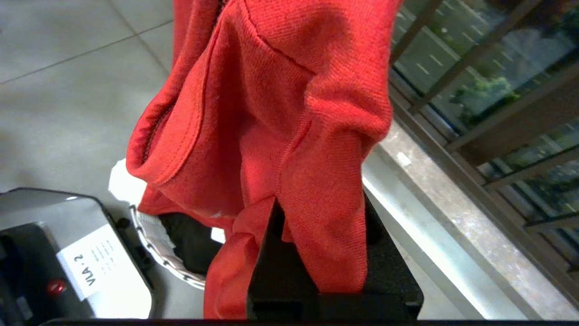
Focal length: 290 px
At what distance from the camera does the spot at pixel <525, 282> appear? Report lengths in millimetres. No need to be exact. 619mm
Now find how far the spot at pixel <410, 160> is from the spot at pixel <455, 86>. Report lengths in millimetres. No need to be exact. 189mm
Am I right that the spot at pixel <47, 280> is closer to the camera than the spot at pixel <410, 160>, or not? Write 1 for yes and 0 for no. 1
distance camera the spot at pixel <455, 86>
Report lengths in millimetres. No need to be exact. 644mm
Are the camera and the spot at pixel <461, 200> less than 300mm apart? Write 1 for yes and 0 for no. 0
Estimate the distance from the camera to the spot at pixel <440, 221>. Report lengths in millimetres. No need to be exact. 723mm
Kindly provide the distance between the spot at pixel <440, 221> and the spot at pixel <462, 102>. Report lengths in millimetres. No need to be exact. 289mm
